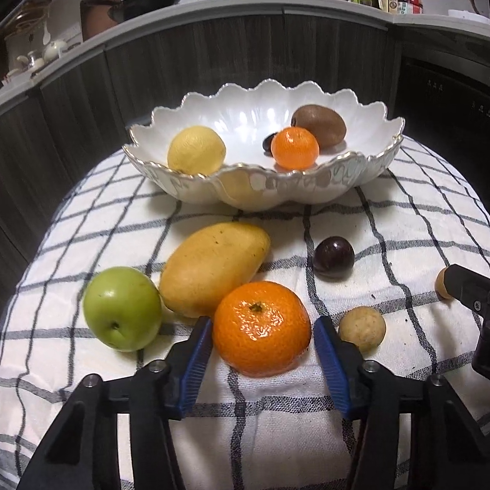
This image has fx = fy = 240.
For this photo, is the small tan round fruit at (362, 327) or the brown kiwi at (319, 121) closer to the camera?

the small tan round fruit

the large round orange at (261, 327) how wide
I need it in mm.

46 mm

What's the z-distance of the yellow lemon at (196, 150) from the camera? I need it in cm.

18 cm

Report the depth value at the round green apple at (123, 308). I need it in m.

0.10 m

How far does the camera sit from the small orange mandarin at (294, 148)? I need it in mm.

197 mm

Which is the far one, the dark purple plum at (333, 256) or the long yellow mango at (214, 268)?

the dark purple plum

